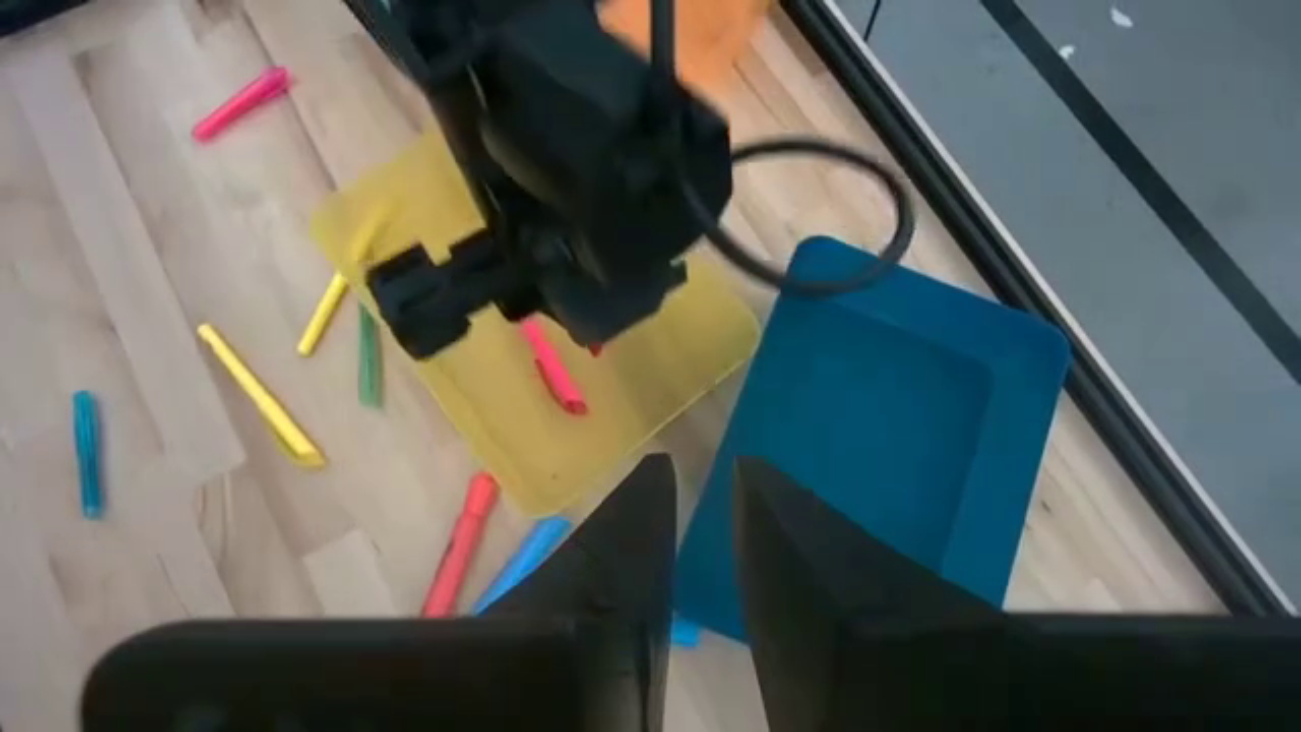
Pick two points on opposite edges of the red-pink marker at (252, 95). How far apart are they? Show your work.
True size ≈ 8.6 cm
Opposite edges: (194, 133), (288, 73)
Apparent size = √((288 - 194)² + (133 - 73)²) = 112 px
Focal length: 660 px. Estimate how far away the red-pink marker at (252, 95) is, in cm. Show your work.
Distance = focal length · true size / apparent size = 660 · 8.6 / 112 = 50.7 cm
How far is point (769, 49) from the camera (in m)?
0.54
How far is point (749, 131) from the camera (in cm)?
52.4
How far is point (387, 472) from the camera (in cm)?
45.2
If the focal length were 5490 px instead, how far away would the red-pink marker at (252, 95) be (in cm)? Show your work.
Distance = focal length · true size / apparent size = 5490 · 8.6 / 112 = 421.6 cm
